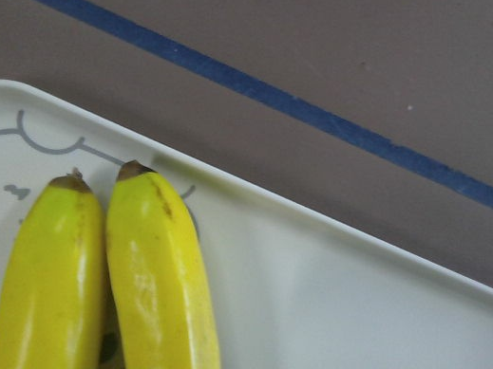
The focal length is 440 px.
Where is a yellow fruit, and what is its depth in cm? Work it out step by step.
Pixel: (154, 255)
Edge pixels: (110, 276), (201, 260)
Apparent span = sqrt((201 - 110)**2 + (276 - 260)**2) = 92 px
True span ~ 3.4 cm
Distance = focal length * true span / apparent span = 440 * 3.4 / 92 = 16.3 cm
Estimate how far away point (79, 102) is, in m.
0.202
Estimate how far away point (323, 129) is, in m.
0.213
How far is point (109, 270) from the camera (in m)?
0.169
